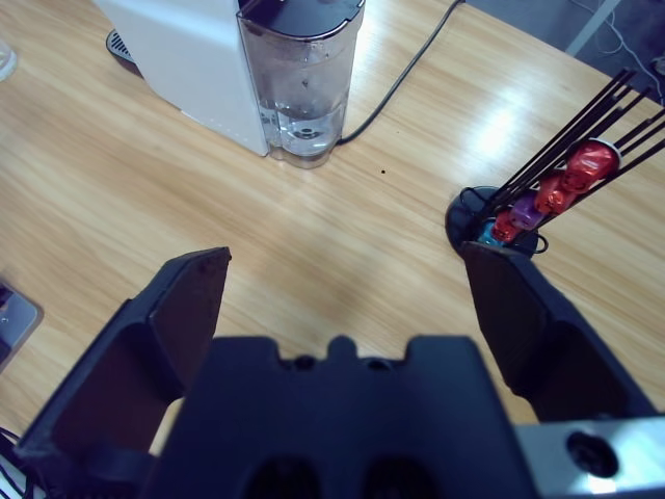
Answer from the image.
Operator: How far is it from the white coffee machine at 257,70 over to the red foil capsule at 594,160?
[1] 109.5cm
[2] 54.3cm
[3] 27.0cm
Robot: [3]
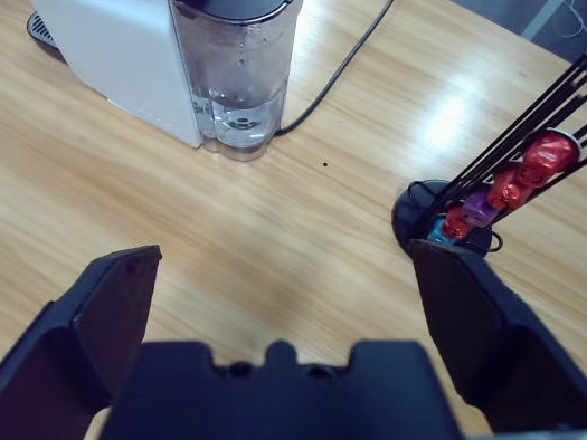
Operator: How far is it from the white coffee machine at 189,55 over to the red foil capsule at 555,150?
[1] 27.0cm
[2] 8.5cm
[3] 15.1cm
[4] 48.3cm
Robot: [1]
